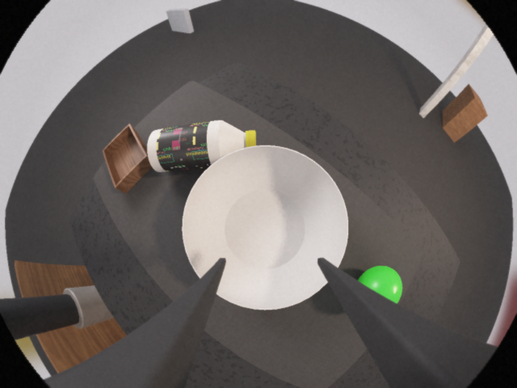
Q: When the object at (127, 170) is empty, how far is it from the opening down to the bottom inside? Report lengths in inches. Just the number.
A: 1
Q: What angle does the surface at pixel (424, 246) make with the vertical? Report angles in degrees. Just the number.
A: 90
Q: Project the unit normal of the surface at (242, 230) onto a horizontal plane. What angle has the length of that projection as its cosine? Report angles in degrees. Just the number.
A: 90
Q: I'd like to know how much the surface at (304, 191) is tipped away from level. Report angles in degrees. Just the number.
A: 42
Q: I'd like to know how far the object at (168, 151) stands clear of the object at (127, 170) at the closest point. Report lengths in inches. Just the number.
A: 1
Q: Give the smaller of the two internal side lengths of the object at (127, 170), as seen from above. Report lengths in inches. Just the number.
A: 3
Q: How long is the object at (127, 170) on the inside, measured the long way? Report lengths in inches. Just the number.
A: 4
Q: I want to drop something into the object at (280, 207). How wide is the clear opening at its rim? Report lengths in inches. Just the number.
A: 7
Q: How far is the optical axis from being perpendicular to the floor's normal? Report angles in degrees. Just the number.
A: 73
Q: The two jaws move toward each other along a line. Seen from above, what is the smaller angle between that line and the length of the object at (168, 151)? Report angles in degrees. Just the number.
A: 4
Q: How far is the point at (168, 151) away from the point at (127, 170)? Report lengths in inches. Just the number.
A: 5
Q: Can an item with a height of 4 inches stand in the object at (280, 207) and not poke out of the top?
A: no
